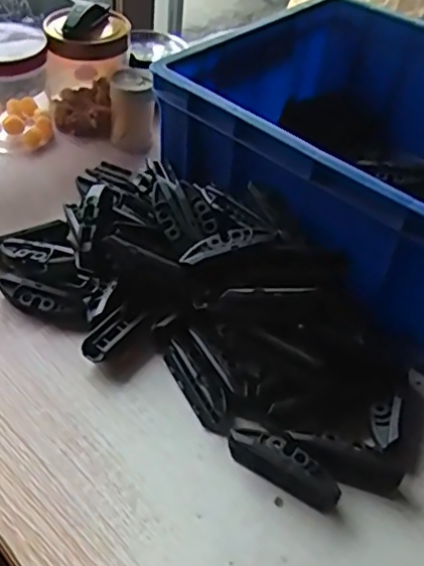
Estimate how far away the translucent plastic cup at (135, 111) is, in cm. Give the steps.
Opposite edges: (132, 67), (132, 153)
Actual span ~ 8.8 cm
Apparent span = 153 - 67 = 86 px
Focal length ~ 630 px
Depth = focal length * actual span / apparent span = 630 * 8.8 / 86 = 64.5 cm
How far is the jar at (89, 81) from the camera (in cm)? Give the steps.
Opposite edges: (84, 15), (84, 137)
Actual span ~ 12.8 cm
Apparent span = 137 - 15 = 122 px
Depth = focal length * actual span / apparent span = 630 * 12.8 / 122 = 66.1 cm
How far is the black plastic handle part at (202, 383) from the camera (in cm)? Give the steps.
Opposite edges: (170, 339), (229, 431)
Actual span ~ 7.4 cm
Apparent span = sqrt((229 - 170)**2 + (431 - 339)**2) = 109 px
Depth = focal length * actual span / apparent span = 630 * 7.4 / 109 = 42.8 cm
